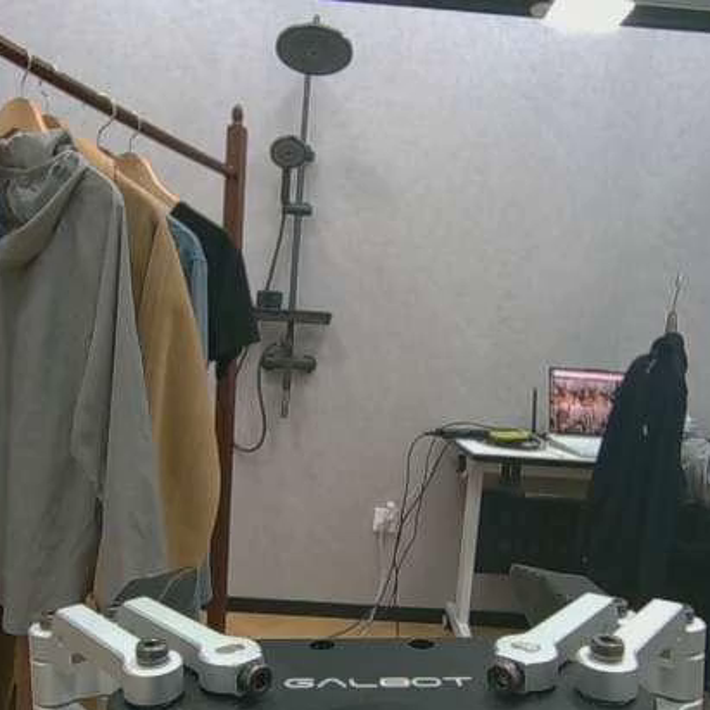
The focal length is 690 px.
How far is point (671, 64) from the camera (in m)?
2.363
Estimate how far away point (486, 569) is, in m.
2.349
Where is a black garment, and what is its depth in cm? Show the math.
Pixel: (232, 320)
Edges: (202, 216), (238, 355)
Span in the image = sqrt((238 - 202)^2 + (355 - 216)^2) = 144 px
Actual span ≈ 24.0 cm
Depth = focal length * actual span / span in the image = 690 * 24.0 / 144 = 115.0 cm
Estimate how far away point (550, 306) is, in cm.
245.8
